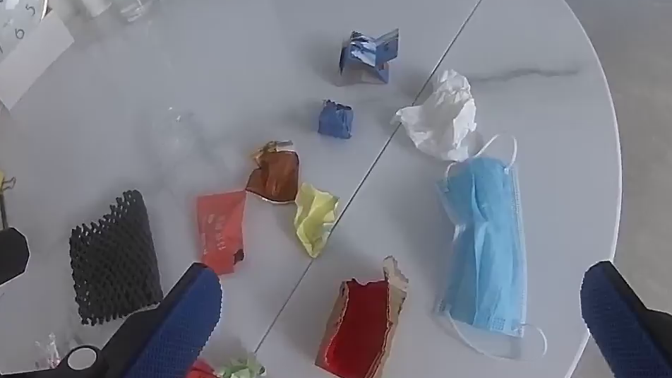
Prompt: Sweeping your gaze down the frame from its upper edge, which would you notice first, the white tissue or the blue face mask?
Response: the white tissue

Prompt: Using column numbers that increase to the right, is the column of the blue face mask the smaller number compared with the red-and-brown torn packet @ (363, 326)?
Response: no

Prompt: Suppose a calibration error shifted a marker from the red-and-brown torn packet @ (363, 326) to the blue face mask. In which direction is the shift, right or left?
Response: right

Prompt: Laying a cloth over one half of the frame, left or right, which half leaves the white tissue covered?
Response: right

Prompt: If the white tissue were pushed to the right in the image, would it end up nearer the photo's centre?
Response: no

